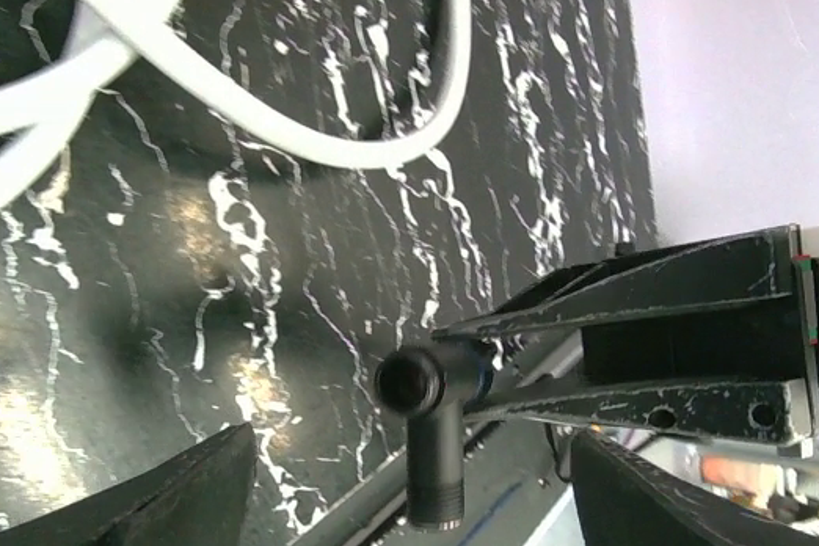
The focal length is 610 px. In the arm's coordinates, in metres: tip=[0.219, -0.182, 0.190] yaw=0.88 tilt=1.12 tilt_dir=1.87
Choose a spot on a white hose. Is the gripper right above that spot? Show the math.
White hose: pixel (44, 104)
Where the gripper would land: (101, 392)
Gap right in the image ≈ -0.031 m
Gap up in the image ≈ 0.109 m
Image right, in the arm's axes = (cos(yaw), sin(yaw)) = (cos(0.88), sin(0.88)) = (0.637, 0.771)
Image up, in the arm's axes = (-sin(yaw), cos(yaw)) = (-0.771, 0.637)
Move = gap right × image right + gap up × image up = -0.031 × (0.637, 0.771) + 0.109 × (-0.771, 0.637) = (-0.104, 0.046) m
New position = tip + move = (0.219, -0.182) + (-0.104, 0.046) = (0.115, -0.136) m
Distance to move = √((-0.104)² + 0.046²) = 0.114 m
Lined up (within 0.02 m)? 0.114 ≥ 0.02, so no
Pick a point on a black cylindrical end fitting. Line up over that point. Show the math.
Black cylindrical end fitting: pixel (435, 446)
Where the gripper would land: (101, 392)
Gap right in the image ≈ 0.049 m
Gap up in the image ≈ -0.012 m
Image right, in the arm's axes = (cos(yaw), sin(yaw)) = (cos(0.88), sin(0.88)) = (0.637, 0.771)
Image up, in the arm's axes = (-sin(yaw), cos(yaw)) = (-0.771, 0.637)
Move = gap right × image right + gap up × image up = 0.049 × (0.637, 0.771) + (-0.012) × (-0.771, 0.637) = (0.040, 0.030) m
New position = tip + move = (0.219, -0.182) + (0.040, 0.030) = (0.259, -0.152) m
Distance to move = √(0.040² + 0.030²) = 0.050 m
Lined up before moving (within 0.02 m)? 0.050 ≥ 0.02, so no
